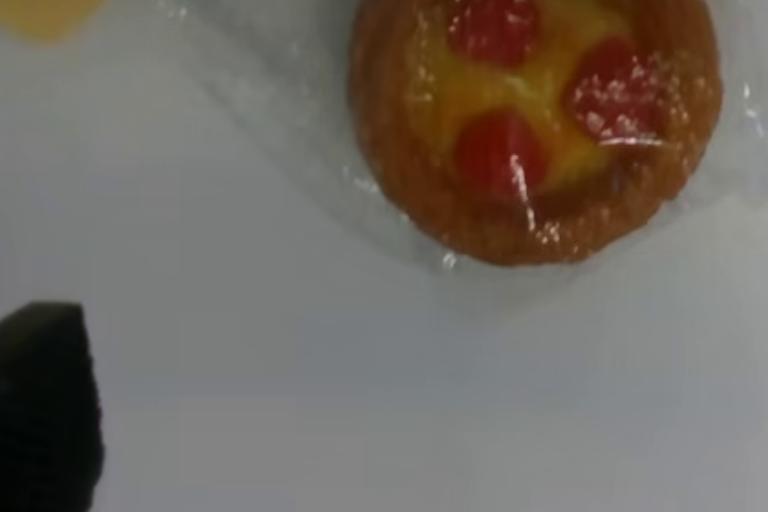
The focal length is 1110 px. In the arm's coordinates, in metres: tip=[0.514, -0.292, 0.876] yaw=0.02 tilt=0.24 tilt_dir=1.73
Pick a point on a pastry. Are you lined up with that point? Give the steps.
Pastry: at (534, 74)
Spot straight below the gripper: (546, 185)
Offset right in the image ≈ -0.003 m
Offset up in the image ≈ 0.022 m
Image right, in the arm's axes = (cos(yaw), sin(yaw)) = (cos(0.02), sin(0.02)) = (1.000, 0.020)
Image up, in the arm's axes = (-sin(yaw), cos(yaw)) = (-0.020, 1.000)
Move = offset right * image right + offset up * image up = -0.003 * (1.000, 0.020) + 0.022 * (-0.020, 1.000) = (-0.003, 0.022) m
New position = tip + move = (0.514, -0.292) + (-0.003, 0.022) = (0.511, -0.270) m
Length of the move = sqrt((-0.003)^2 + 0.022^2) = 0.022 m
Lined up (within 0.02 m)? 0.022 >= 0.02, so no
